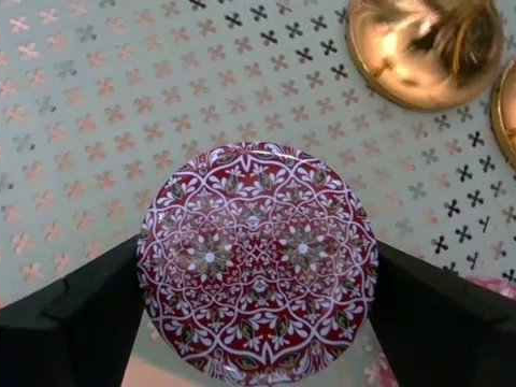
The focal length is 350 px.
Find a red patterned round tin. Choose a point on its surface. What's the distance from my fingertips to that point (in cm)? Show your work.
Where the fingertips would meet: at (256, 251), depth ≈ 10.9 cm
Red patterned round tin: at (256, 253), depth ≈ 8.4 cm
Ahead = object depth − fingertip depth = 8.4 − 10.9 = -2.5 cm
Right of the fingertips ≈ -0.2 cm
Down from the fingertips ≈ -0.4 cm
Straight-line distance = √(ahead² + right² + down²) = √((-2.5)² + (-0.2)² + (-0.4)²) = 2.5 cm
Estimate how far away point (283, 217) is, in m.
0.086
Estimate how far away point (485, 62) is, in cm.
13.4
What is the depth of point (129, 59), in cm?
13.3
